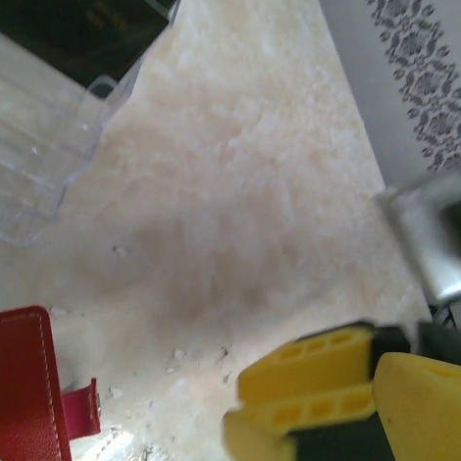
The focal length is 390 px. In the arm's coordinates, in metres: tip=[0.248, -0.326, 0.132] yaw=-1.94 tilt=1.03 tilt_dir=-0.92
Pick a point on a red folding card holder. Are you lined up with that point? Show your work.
Red folding card holder: pixel (27, 426)
Going straight down, the gripper lands at: (24, 370)
Error right in the picture ≈ 0.006 m
Error up in the picture ≈ -0.023 m
Picture right, in the arm's axes = (cos(yaw), sin(yaw)) = (cos(-1.94), sin(-1.94)) = (-0.361, -0.933)
Picture up, in the arm's axes = (-sin(yaw), cos(yaw)) = (0.933, -0.361)
Move = error right · picture right + error up · picture up = 0.006 · (-0.361, -0.933) + (-0.023) · (0.933, -0.361) = (-0.024, 0.003) m
Target = tip + move = (0.248, -0.326) + (-0.024, 0.003) = (0.224, -0.323) m
Distance to move = √((-0.024)² + 0.003²) = 0.024 m
Lined up (within 0.02 m)? 0.024 ≥ 0.02, so no
